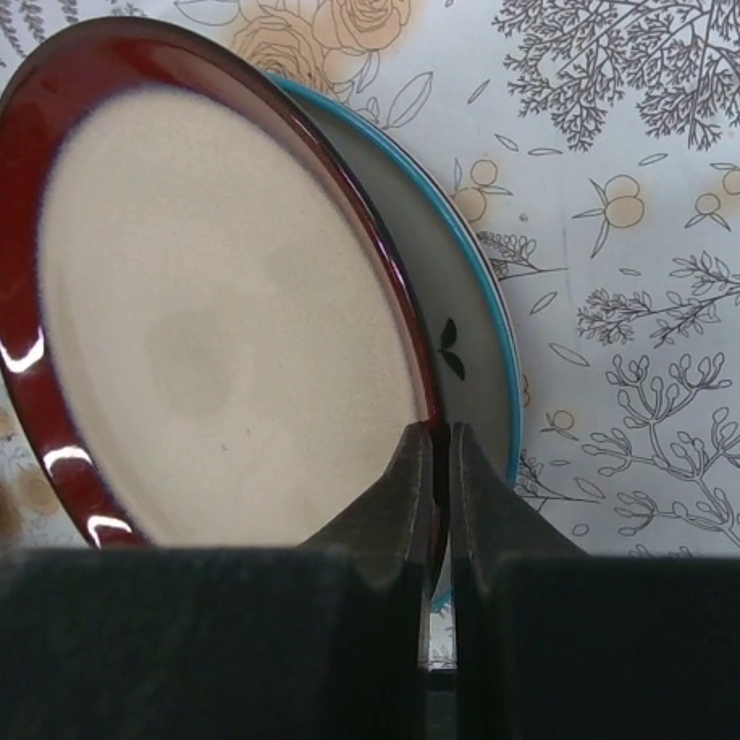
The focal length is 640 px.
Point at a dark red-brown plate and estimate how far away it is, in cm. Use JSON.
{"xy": [97, 440], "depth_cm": 24.8}
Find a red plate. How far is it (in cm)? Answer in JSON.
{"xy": [97, 60], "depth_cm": 16.9}
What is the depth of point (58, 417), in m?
0.249
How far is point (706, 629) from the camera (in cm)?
3.2
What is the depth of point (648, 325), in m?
0.192
